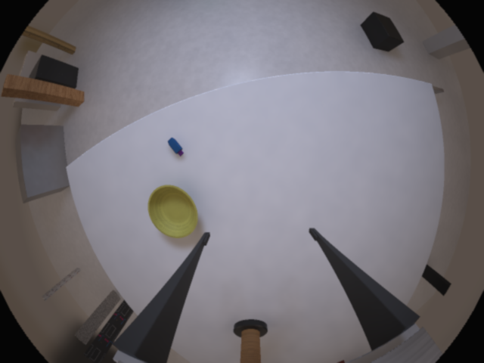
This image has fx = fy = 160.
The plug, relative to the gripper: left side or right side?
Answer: Left
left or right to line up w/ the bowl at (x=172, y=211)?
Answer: Left
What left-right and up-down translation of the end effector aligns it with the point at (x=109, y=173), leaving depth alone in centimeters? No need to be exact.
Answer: 29 cm left / 4 cm up
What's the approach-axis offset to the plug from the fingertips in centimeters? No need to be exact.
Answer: 10 cm
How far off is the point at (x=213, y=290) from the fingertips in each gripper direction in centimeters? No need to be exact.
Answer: 8 cm left / 21 cm down / 11 cm forward
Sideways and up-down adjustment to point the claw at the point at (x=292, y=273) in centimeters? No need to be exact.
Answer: 8 cm right / 16 cm down
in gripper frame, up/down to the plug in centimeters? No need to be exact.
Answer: 8 cm up
